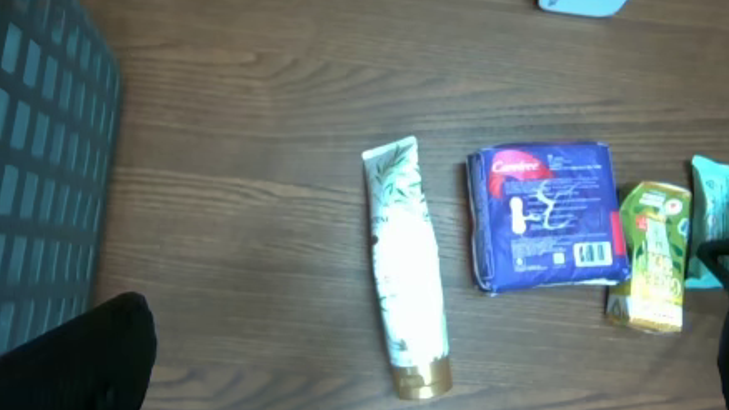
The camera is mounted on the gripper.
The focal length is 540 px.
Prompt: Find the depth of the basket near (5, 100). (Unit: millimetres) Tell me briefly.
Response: Estimated at 282 mm.

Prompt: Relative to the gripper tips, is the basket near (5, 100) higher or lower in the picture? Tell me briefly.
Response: In the picture, the basket near (5, 100) appears higher than the gripper tips.

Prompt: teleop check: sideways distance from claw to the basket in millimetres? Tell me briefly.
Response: Something like 224 mm left.

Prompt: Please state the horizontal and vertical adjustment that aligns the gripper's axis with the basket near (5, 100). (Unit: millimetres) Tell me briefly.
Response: It's 224 mm left and 37 mm down.

